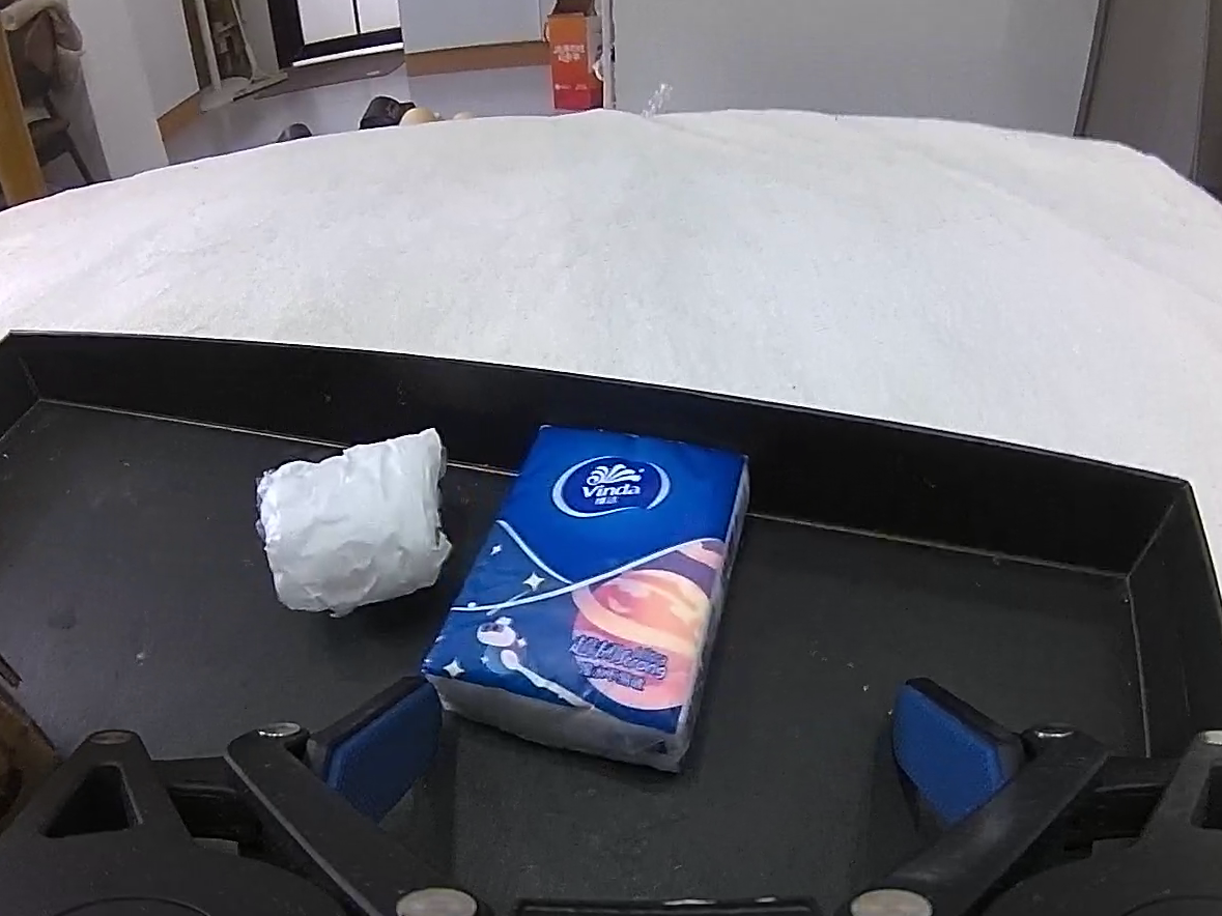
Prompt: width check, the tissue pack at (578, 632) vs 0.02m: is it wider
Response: yes

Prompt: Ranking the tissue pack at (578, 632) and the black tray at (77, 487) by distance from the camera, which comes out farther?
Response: the black tray

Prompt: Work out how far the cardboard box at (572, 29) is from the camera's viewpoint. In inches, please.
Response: about 65in

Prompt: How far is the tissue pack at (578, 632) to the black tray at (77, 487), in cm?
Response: about 20cm

